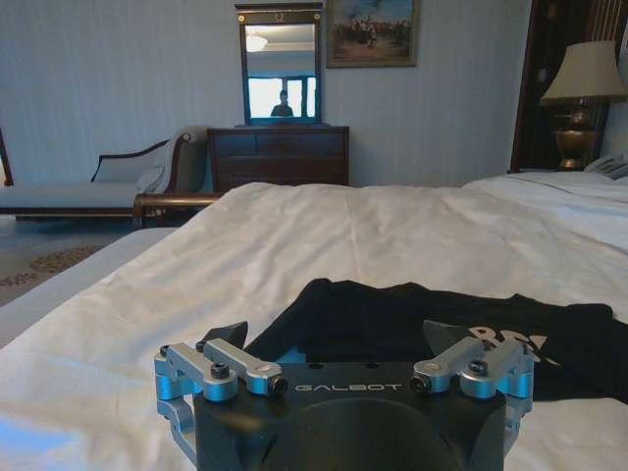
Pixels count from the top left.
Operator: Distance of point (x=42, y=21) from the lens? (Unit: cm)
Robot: That's 340.7 cm.
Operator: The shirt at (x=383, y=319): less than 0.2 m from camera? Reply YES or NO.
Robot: NO.
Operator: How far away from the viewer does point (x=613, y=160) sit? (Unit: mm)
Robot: About 2084 mm from the camera.
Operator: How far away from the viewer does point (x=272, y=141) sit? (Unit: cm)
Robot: 319.9 cm from the camera.
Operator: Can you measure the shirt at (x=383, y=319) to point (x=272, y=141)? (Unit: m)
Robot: Somewhere around 2.906 m.
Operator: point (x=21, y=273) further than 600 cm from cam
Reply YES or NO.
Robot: NO.
